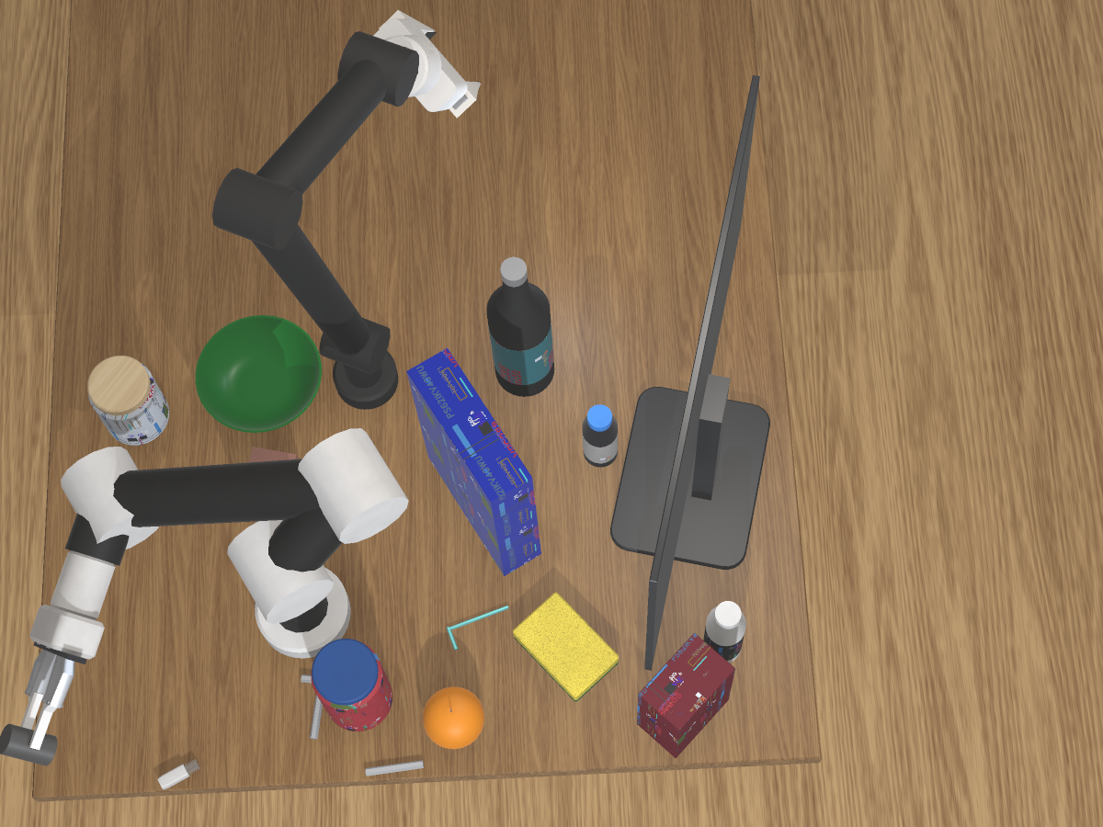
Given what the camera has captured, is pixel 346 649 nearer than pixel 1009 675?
Yes

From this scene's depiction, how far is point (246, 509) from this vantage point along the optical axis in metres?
2.244

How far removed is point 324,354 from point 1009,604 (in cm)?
144.4

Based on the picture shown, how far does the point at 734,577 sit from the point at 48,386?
1583 mm

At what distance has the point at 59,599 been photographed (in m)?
2.326

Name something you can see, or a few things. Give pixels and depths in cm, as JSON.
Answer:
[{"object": "monitor", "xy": [657, 433], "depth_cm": 253.9}, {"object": "bottle", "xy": [520, 332], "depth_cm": 239.2}]

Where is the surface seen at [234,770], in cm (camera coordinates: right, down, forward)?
(-37.8, 42.6, 241.2)

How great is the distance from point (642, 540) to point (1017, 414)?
123.7 cm

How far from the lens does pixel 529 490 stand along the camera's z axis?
2.262m

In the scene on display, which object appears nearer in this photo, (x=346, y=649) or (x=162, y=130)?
(x=346, y=649)

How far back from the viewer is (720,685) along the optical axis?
7.451ft

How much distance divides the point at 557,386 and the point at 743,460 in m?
0.256

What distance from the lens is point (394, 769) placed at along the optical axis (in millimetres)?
2398

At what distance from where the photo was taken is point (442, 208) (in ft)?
8.772

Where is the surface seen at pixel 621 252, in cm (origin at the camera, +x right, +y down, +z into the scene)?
(9.2, -21.1, 264.2)

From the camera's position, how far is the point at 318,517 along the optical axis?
2203 millimetres

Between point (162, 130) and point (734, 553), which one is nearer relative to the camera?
point (734, 553)

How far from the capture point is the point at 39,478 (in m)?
3.513
